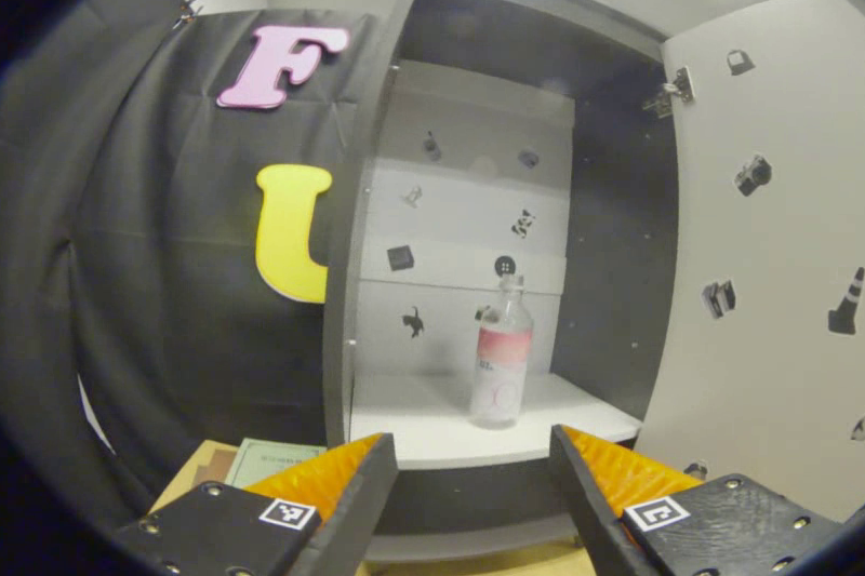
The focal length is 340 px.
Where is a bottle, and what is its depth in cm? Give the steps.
Position in the image: (501, 358)
Edge pixels: (477, 348), (529, 354)
Size in the image = sqrt((529 - 477)**2 + (354 - 348)**2) = 52 px
Actual size ~ 6.1 cm
Depth = focal length * actual size / size in the image = 340 * 6.1 / 52 = 39.9 cm
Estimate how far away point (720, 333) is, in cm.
29.0
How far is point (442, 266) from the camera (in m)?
0.58
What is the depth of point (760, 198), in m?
0.25
